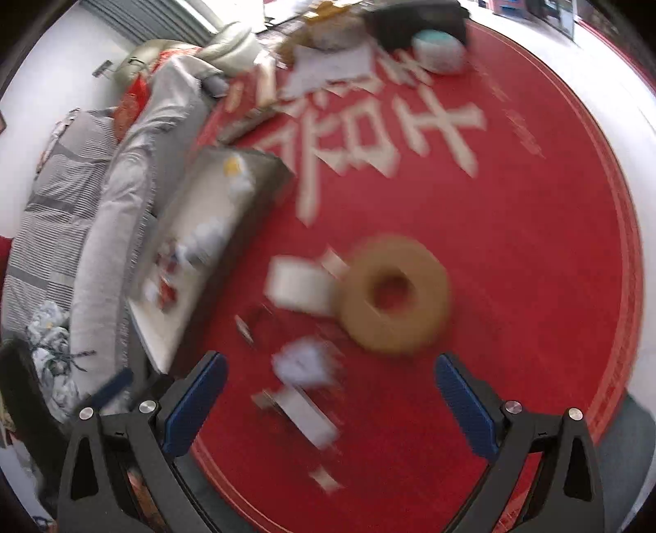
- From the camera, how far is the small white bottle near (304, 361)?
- 7.4 in
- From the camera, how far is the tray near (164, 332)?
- 11.7 in
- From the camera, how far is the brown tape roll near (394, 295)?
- 7.5 in
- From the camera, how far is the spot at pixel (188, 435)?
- 2.7 in
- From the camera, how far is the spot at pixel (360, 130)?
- 9.8 in
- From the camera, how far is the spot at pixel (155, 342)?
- 11.1 in
